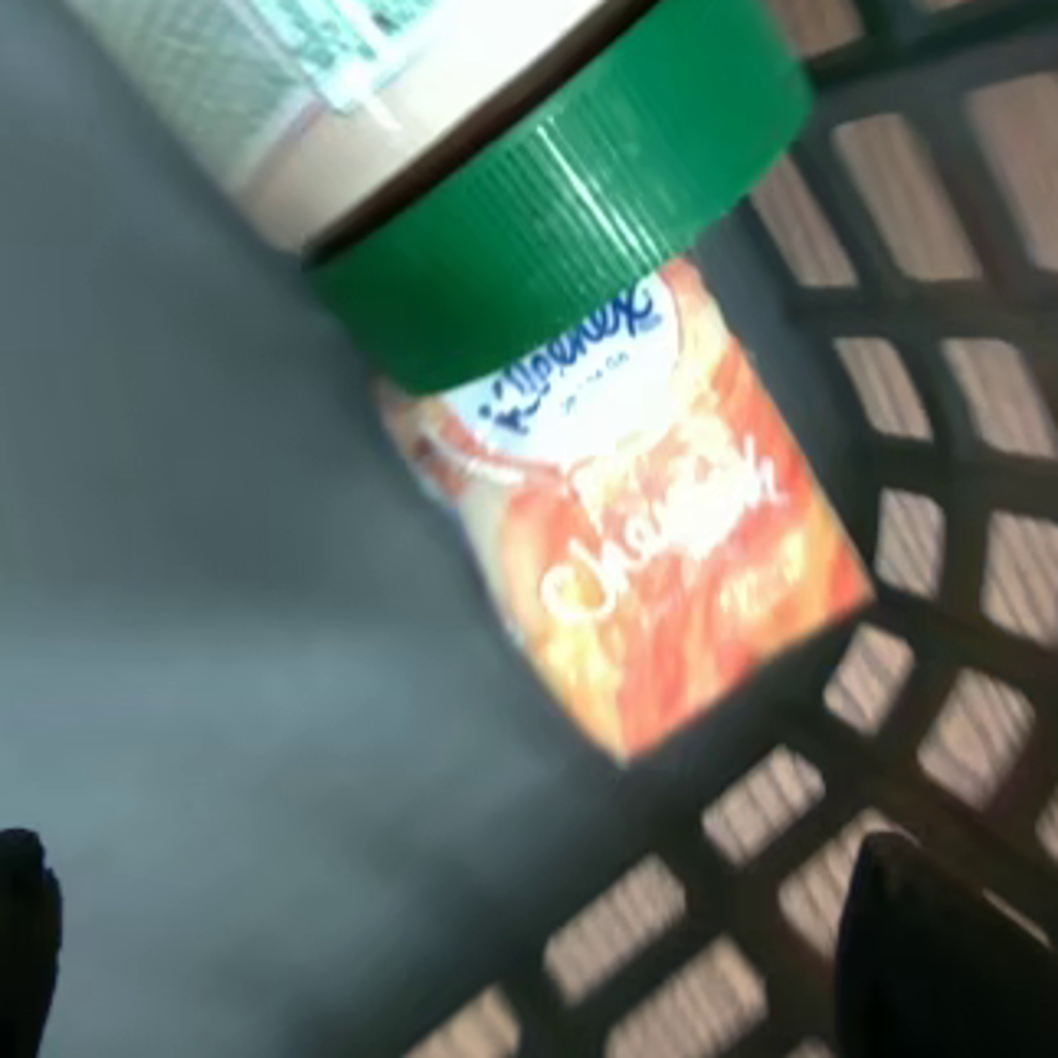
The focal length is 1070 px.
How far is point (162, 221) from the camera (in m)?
0.160
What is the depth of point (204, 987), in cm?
19.3
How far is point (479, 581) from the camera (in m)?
0.185
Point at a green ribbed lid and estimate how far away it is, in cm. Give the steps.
Location: (597, 188)
Edge pixels: (376, 360), (777, 33)
Size in the image = √((777 - 376)² + (360 - 33)²) = 517 px
Actual size ≈ 5.9 cm
Depth = focal length × actual size / size in the image = 1070 × 5.9 / 517 = 12.2 cm
